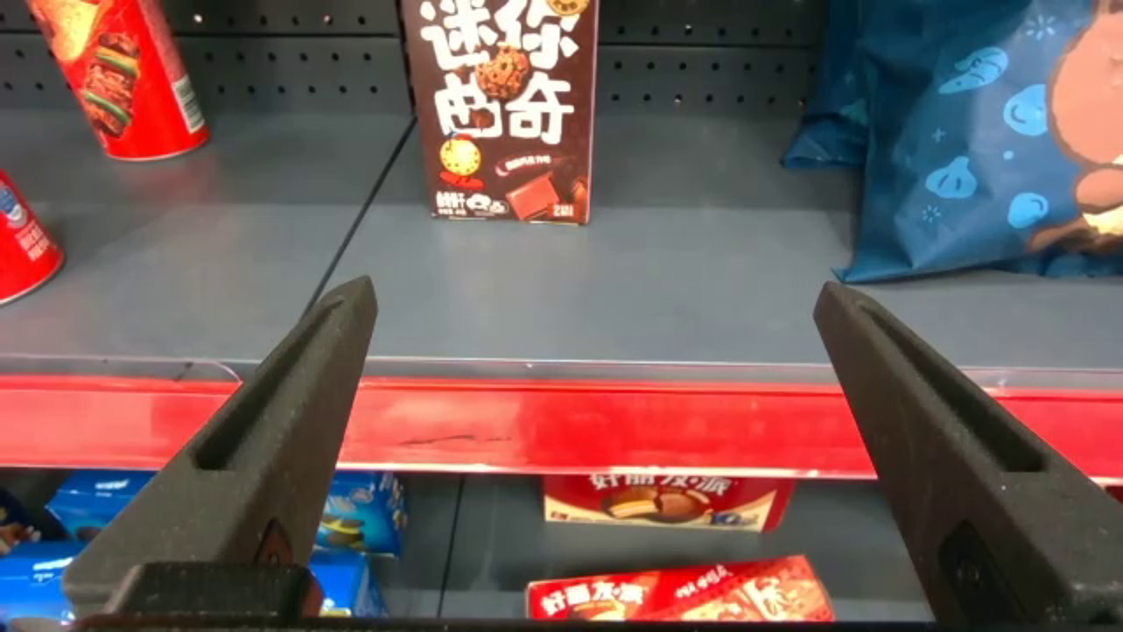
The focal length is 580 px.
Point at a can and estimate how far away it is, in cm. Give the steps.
Location: (107, 35)
Opposite edges: (74, 93), (173, 43)
Size in pixels = sqrt((173 - 74)^2 + (93 - 43)^2) = 111 px
Actual size ≈ 6.7 cm
Distance from the camera = focal length * actual size / size in pixels = 580 * 6.7 / 111 = 35.0 cm
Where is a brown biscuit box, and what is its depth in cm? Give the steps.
Location: (500, 51)
Opposite edges: (418, 112), (592, 112)
Size in pixels = 592 - 418 = 174 px
Actual size ≈ 9.1 cm
Distance from the camera = focal length * actual size / size in pixels = 580 * 9.1 / 174 = 30.3 cm
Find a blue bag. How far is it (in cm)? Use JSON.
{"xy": [992, 76], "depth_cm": 24.9}
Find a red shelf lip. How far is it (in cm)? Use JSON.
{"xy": [434, 423], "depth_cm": 23.6}
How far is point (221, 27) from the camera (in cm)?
43.0
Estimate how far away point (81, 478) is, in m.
0.523
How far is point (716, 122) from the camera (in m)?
0.461
